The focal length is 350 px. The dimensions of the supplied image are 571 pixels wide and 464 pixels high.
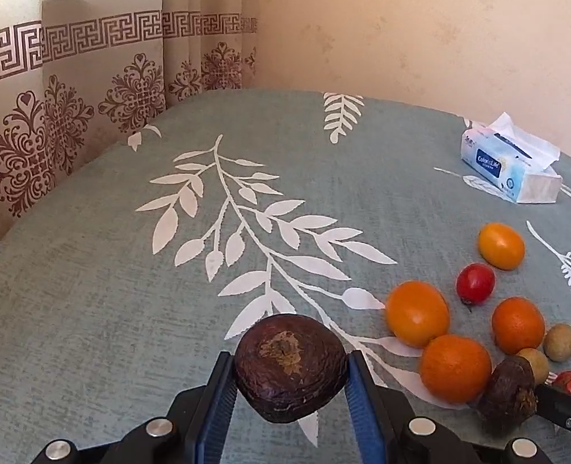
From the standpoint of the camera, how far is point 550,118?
39.09 inches

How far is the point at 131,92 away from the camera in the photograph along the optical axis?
1.586 feet

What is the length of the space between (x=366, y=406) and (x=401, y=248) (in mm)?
201

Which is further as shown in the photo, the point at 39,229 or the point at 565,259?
the point at 565,259

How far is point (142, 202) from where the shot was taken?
0.940 ft

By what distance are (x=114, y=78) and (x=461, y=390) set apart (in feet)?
1.84

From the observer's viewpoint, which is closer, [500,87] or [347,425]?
[347,425]

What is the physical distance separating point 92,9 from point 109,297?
443mm

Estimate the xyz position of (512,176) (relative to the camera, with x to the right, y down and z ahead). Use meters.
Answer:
(0.267, -0.073, 0.349)

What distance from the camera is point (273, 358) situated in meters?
0.11

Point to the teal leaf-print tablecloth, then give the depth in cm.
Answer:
[181, 295], 21.2 cm

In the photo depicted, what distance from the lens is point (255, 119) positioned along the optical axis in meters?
0.48

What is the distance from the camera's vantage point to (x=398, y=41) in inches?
38.66

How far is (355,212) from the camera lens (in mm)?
303

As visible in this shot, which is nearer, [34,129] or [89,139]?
[34,129]

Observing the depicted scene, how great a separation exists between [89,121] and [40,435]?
46.9 cm

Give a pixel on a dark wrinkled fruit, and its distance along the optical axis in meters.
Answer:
(292, 368), 0.103 meters

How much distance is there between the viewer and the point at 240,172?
1.133ft

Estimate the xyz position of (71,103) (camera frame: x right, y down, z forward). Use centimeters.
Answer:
(-30.5, -19.4, 41.0)
